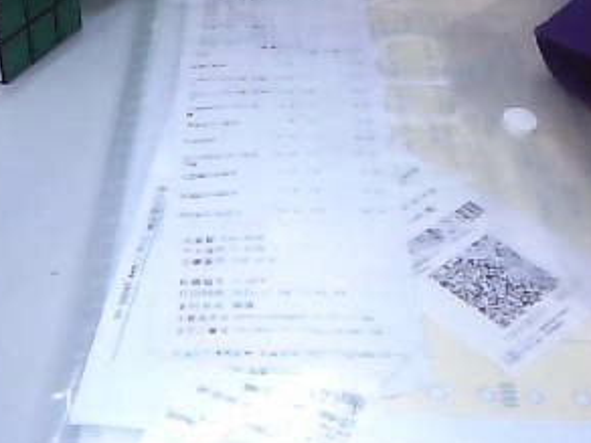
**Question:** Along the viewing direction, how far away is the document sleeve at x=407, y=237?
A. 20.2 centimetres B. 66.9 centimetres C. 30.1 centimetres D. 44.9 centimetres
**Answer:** C.

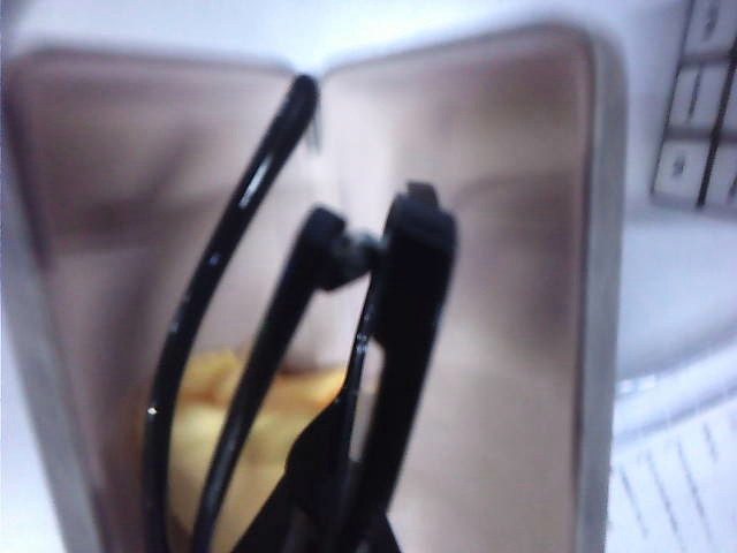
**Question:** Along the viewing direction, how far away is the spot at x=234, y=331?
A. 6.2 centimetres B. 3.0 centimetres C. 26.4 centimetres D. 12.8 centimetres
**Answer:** D.

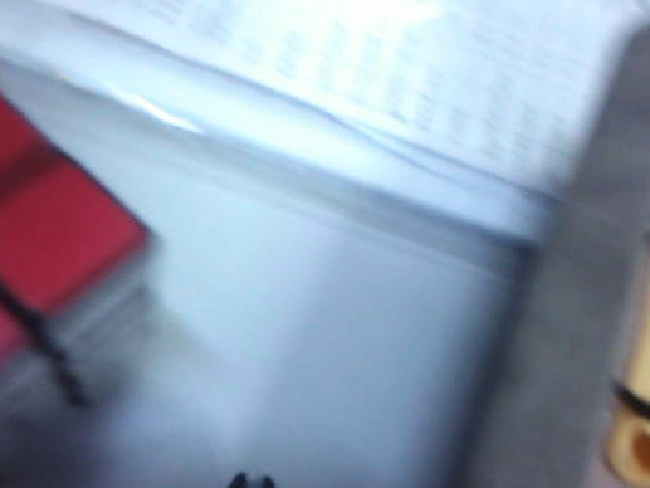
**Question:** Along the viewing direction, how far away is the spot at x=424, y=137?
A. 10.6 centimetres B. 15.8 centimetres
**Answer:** B.

